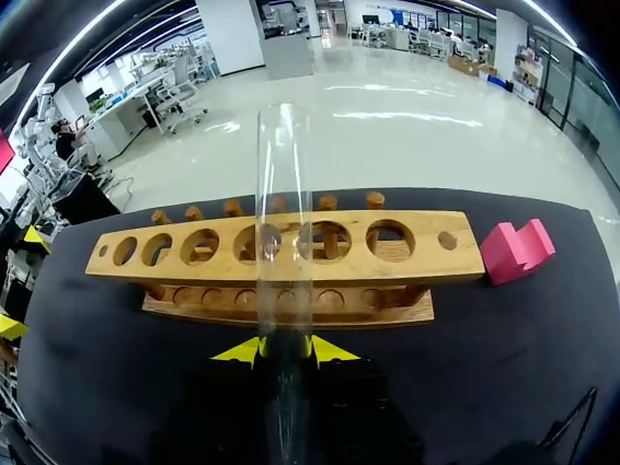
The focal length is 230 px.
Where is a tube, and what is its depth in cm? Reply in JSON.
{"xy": [283, 196], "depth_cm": 8.7}
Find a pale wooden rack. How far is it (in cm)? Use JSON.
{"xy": [195, 270], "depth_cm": 10.1}
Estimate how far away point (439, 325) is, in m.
0.141
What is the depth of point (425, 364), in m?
0.129
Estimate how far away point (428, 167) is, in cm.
138.7
